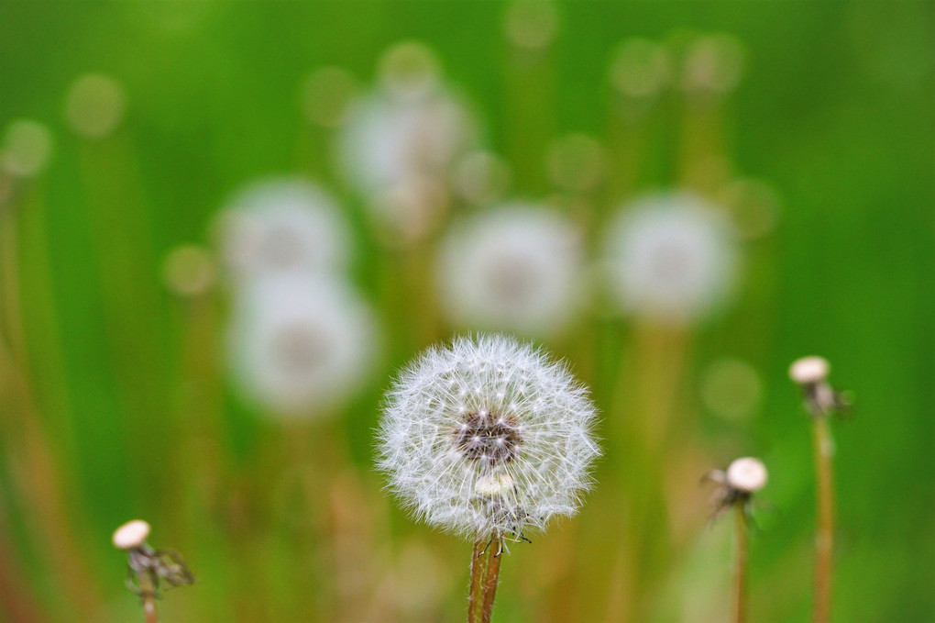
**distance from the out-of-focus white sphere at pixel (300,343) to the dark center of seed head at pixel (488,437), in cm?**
My estimate is 22.4 centimetres.

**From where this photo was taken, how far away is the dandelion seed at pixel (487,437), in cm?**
Looks like 26.6 centimetres.

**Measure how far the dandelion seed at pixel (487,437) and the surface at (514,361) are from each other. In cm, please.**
Best guess: 1.9 centimetres.

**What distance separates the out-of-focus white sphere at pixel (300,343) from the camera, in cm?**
I'd estimate 48.0 centimetres.

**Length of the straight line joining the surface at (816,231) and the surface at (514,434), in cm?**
Best guess: 36.7 centimetres.

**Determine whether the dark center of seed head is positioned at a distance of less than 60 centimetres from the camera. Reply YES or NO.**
YES.

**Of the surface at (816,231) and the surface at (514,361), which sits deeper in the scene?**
the surface at (816,231)

